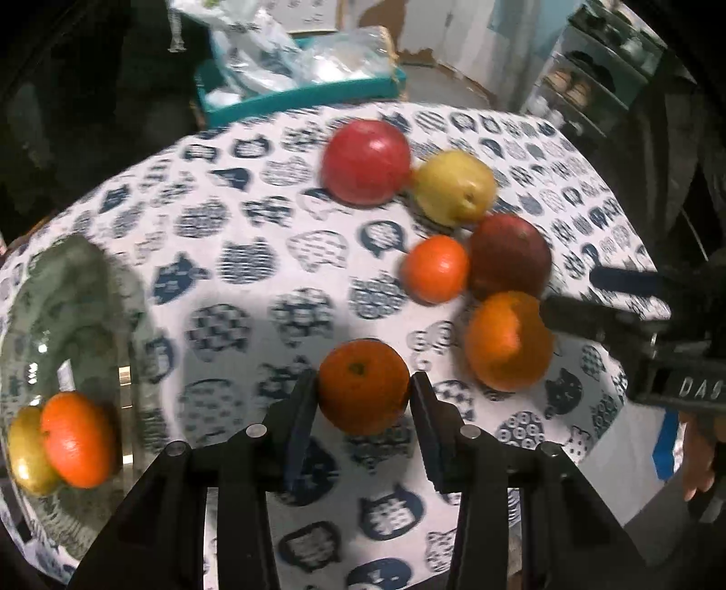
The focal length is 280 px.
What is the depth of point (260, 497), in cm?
5.3
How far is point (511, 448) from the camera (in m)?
0.07
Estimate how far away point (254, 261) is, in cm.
17.5
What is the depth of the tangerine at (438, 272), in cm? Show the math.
Actual size ≈ 4.2 cm
Endpoints: (414, 248), (459, 293)
Size in the image = √((459 - 414)² + (293 - 248)²) = 64 px
Depth = focal length · actual size / size in the image = 280 · 4.2 / 64 = 18.4 cm
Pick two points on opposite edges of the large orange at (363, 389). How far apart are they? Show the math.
Actual size ≈ 4.3 cm
Endpoints: (363, 339), (363, 435)
Size in the image = 435 - 339 = 96 px
